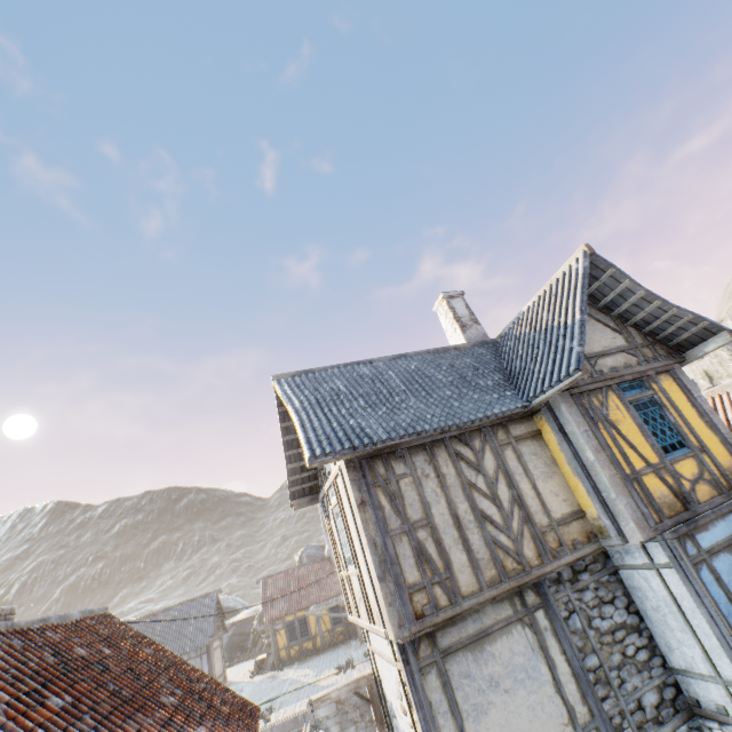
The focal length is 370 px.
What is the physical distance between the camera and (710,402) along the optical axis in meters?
11.3

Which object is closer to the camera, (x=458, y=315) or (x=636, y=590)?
(x=636, y=590)

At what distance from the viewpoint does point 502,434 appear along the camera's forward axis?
8070mm

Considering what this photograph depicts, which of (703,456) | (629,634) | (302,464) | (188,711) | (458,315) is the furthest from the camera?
(458,315)

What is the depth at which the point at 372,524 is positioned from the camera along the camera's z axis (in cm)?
657

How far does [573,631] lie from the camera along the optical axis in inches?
273

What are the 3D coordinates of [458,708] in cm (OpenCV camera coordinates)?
(150, 559, 597)

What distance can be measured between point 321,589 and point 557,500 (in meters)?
26.5

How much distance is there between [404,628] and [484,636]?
1745 mm

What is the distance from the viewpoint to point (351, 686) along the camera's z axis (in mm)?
7984

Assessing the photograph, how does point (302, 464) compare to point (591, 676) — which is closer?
point (591, 676)

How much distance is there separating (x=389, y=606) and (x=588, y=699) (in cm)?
401

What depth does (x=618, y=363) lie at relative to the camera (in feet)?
28.4

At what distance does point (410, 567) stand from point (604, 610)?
4301 mm

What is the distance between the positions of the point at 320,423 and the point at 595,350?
6.68 meters

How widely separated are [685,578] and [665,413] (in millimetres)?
3400

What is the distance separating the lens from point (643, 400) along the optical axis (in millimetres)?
8289

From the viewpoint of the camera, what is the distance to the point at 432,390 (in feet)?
29.8

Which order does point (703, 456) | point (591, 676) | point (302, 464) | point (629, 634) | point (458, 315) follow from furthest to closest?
point (458, 315) > point (302, 464) > point (703, 456) > point (629, 634) > point (591, 676)

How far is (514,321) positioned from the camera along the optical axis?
11.2 metres

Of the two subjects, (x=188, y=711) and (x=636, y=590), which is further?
(x=636, y=590)

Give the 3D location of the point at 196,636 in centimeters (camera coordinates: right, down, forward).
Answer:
(-1201, 1912, 2588)

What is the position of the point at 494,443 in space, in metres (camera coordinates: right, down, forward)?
(2.76, 1.66, 7.86)
